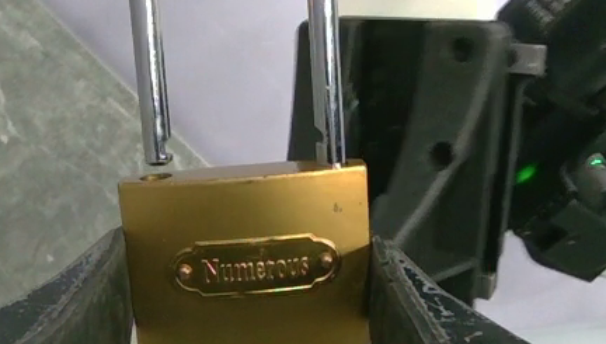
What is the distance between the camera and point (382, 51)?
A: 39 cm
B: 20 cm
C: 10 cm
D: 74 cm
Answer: B
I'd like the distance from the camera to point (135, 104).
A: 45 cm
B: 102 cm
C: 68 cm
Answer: C
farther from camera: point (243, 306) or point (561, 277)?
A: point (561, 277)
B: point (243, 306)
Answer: A
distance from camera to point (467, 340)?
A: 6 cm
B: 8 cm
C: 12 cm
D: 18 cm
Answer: B
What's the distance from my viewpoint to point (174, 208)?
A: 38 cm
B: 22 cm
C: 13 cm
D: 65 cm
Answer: C
